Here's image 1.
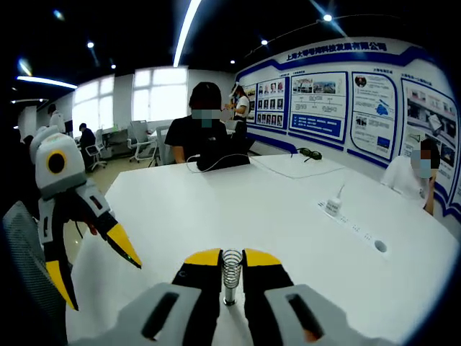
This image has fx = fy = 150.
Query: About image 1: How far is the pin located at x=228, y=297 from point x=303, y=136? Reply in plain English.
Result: I'd say 2.67 m.
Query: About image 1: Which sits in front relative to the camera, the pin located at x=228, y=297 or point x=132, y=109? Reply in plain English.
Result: The closer one is the pin located at x=228, y=297.
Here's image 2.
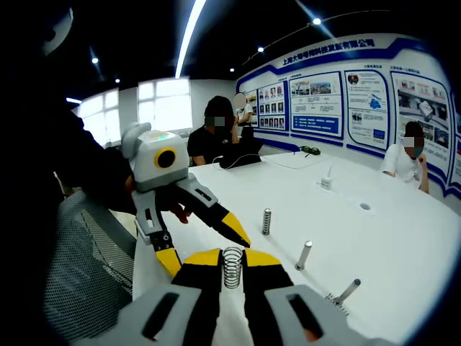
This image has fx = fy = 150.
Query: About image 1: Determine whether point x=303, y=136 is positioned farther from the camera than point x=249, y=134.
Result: Nope
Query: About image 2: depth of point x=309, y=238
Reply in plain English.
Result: The depth is 0.26 m.
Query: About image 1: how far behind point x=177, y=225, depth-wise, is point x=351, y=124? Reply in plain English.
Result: by 1.19 m
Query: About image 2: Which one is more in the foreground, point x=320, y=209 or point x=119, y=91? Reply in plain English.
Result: Point x=320, y=209, I think.
